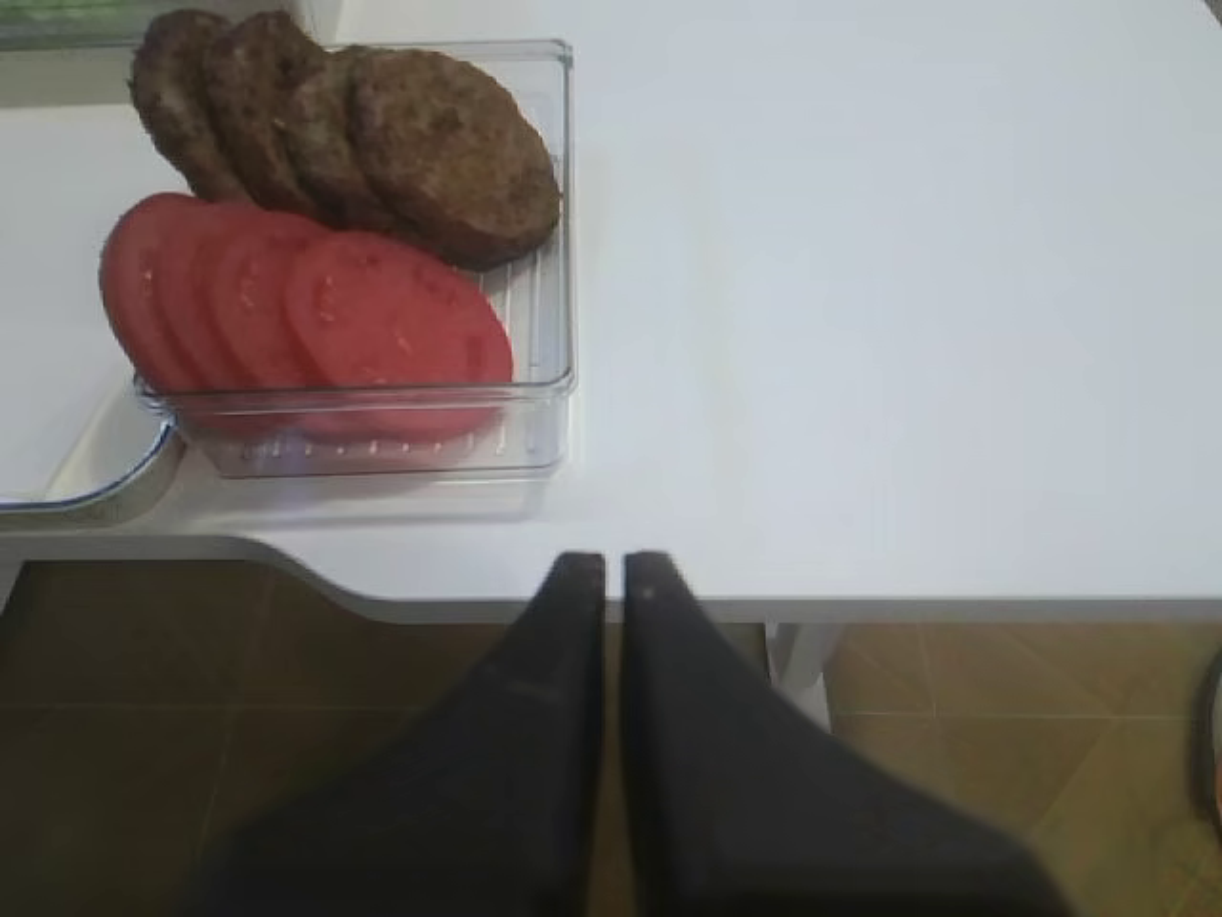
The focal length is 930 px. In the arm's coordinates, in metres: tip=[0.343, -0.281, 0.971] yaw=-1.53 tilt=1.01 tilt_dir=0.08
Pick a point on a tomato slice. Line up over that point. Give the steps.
Tomato slice: pixel (138, 239)
Going straight down, the gripper lands at: (648, 873)
Error right in the image ≈ -0.151 m
Error up in the image ≈ 0.168 m
Image right, in the arm's axes = (cos(yaw), sin(yaw)) = (cos(-1.53), sin(-1.53)) = (0.041, -0.999)
Image up, in the arm's axes = (-sin(yaw), cos(yaw)) = (0.999, 0.041)
Move = error right × image right + error up × image up = -0.151 × (0.041, -0.999) + 0.168 × (0.999, 0.041) = (0.162, 0.158) m
Target = tip + move = (0.343, -0.281) + (0.162, 0.158) = (0.505, -0.123) m
Distance to move = √(0.162² + 0.158²) = 0.226 m
Lined up to begin with (within 0.02 m)? 0.226 ≥ 0.02, so no
